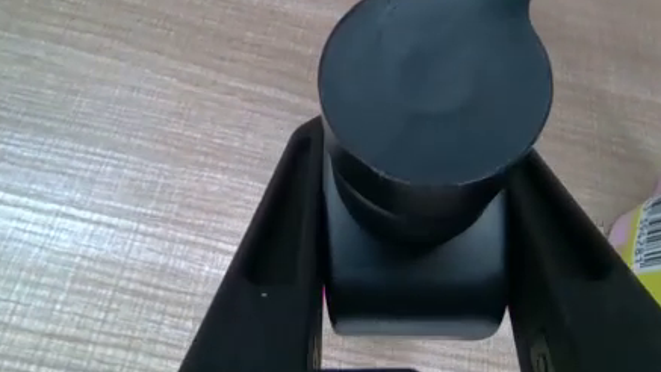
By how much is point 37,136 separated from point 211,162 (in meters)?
0.074

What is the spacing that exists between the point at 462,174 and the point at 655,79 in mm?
278

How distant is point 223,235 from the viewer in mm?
214

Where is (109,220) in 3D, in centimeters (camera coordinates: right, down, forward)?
(-9.2, 1.4, 21.2)

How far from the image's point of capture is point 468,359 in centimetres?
20.3

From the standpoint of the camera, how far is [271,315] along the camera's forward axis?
7.6cm

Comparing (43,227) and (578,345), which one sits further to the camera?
(43,227)

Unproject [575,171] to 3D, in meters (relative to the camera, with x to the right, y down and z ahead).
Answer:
(0.127, -0.008, 0.248)

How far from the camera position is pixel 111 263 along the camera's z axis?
0.677ft

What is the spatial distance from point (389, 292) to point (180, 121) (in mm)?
165

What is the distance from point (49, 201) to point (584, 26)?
0.972ft

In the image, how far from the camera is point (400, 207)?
76 millimetres

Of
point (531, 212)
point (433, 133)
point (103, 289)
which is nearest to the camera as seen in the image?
point (433, 133)

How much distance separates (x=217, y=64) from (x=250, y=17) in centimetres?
3.3

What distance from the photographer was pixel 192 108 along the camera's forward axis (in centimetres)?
23.3

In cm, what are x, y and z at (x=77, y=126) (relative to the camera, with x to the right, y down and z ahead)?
(-11.1, -2.7, 22.3)

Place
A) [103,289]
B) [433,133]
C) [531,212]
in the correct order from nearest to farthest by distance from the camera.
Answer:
[433,133]
[531,212]
[103,289]

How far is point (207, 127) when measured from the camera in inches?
9.07

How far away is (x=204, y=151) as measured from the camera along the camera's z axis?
227 mm

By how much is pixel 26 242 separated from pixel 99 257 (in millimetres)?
29

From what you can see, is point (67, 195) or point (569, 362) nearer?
point (569, 362)

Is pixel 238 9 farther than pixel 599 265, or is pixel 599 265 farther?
pixel 238 9

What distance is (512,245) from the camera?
0.097m
